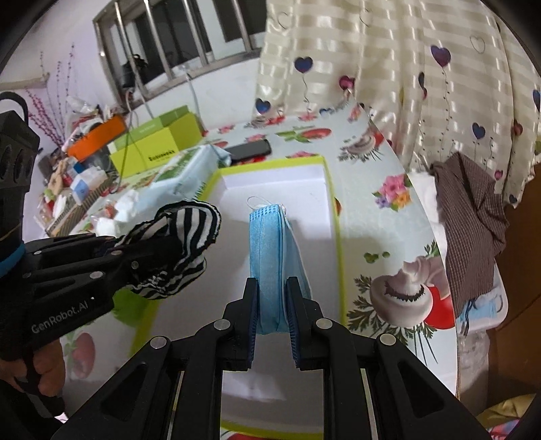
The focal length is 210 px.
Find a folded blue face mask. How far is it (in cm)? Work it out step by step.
Position in the image: (267, 244)
Edge pixels: (250, 271), (303, 265)
Span in the image = sqrt((303 - 250)^2 + (271 - 265)^2) = 53 px
Real span: about 3.3 cm
Distance from the camera = focal length * real span / span in the image = 210 * 3.3 / 53 = 13.1 cm
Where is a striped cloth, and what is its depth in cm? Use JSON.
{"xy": [183, 230], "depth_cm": 12.6}
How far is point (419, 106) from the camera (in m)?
0.33
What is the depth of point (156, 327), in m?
0.16
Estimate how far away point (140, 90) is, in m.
0.52
